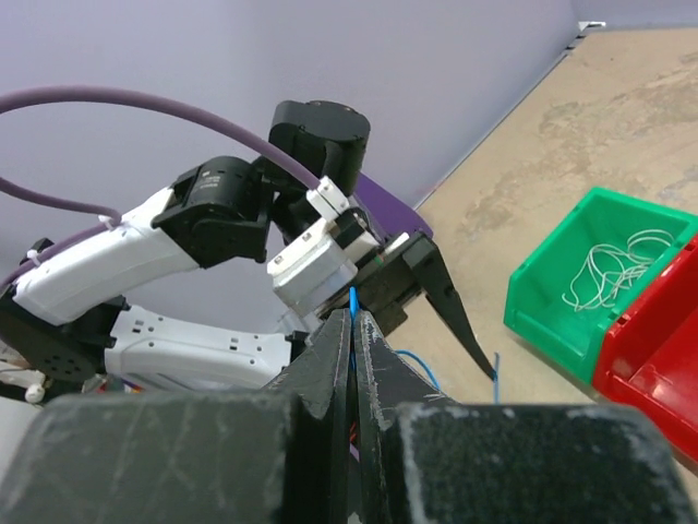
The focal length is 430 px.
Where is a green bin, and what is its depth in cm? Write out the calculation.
Location: (606, 215)
Endpoints: (536, 349), (641, 201)
Span in the image = √((641 − 536)² + (349 − 201)²) = 181 px
Physical span ≈ 18.3 cm
Depth = focal length × physical span / span in the image = 430 × 18.3 / 181 = 43.5 cm
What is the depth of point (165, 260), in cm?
34.1
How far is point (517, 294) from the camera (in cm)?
47.8
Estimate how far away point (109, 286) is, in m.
0.365
